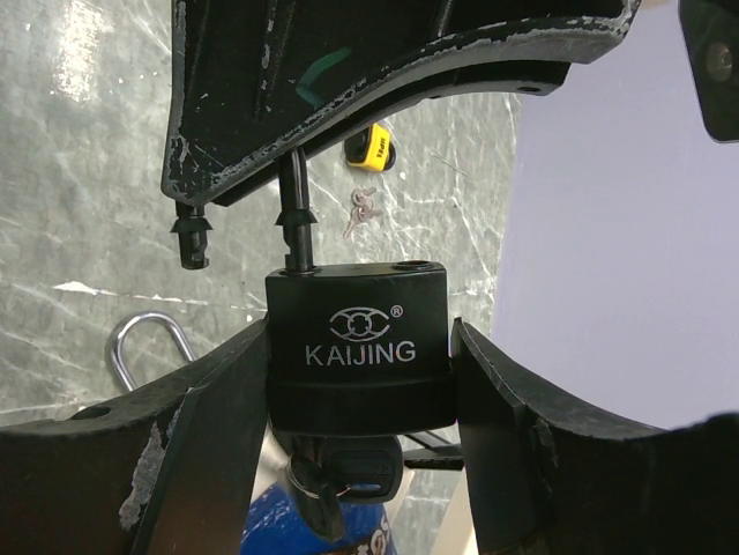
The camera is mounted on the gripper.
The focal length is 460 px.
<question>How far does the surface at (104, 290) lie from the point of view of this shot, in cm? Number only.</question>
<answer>32.1</answer>
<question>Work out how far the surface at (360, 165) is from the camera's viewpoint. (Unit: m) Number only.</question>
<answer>0.475</answer>
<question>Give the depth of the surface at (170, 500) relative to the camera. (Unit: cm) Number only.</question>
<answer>7.2</answer>
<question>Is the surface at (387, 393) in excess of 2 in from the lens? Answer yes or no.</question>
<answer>yes</answer>
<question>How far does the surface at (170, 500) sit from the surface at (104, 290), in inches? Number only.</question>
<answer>11.7</answer>
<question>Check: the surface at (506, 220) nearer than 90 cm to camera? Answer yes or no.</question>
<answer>yes</answer>
